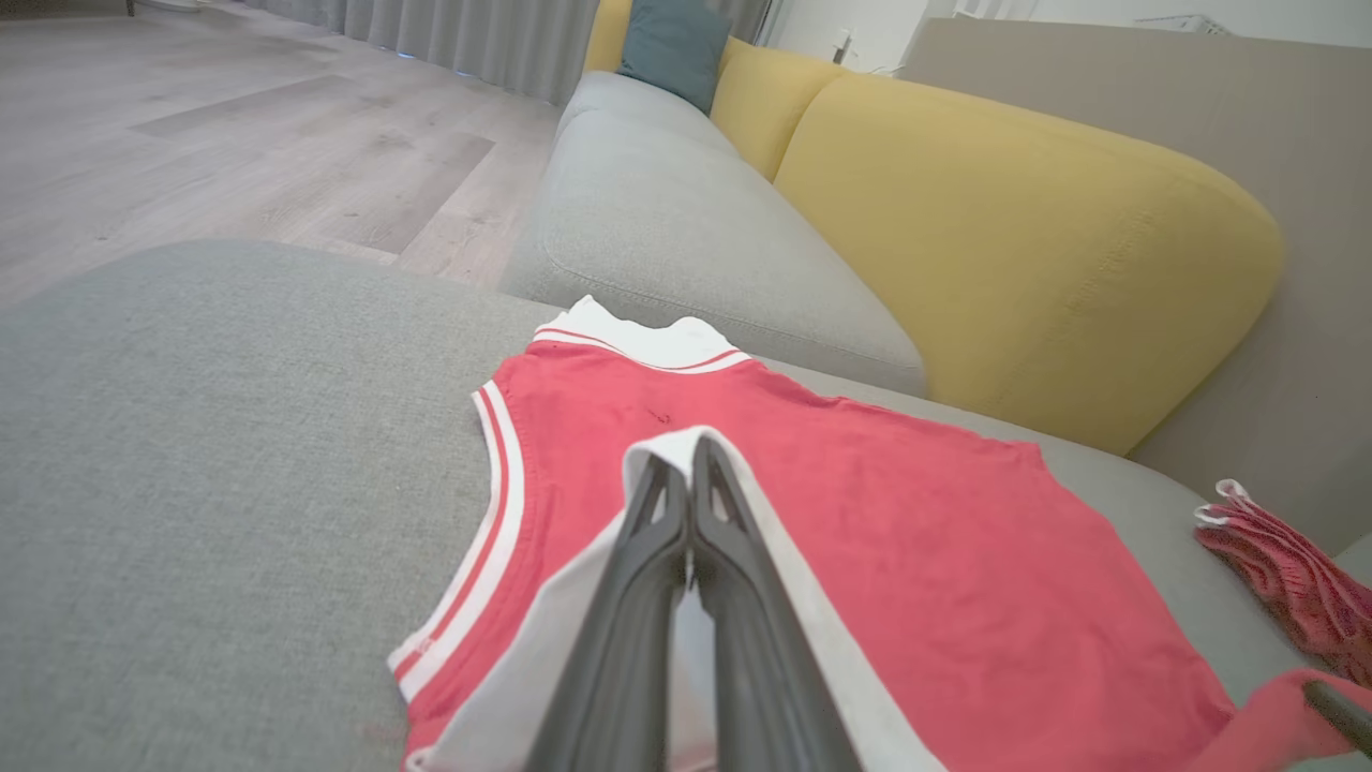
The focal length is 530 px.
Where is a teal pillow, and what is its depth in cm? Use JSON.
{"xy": [679, 30], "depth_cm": 227.2}
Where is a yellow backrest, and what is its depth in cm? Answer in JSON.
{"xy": [1064, 253], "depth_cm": 60.7}
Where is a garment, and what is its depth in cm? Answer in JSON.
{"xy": [1002, 623], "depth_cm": 26.5}
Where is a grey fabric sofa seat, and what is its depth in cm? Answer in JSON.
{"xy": [665, 232], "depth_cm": 66.4}
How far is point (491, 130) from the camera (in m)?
2.197
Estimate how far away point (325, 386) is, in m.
0.250
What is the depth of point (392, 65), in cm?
258.2
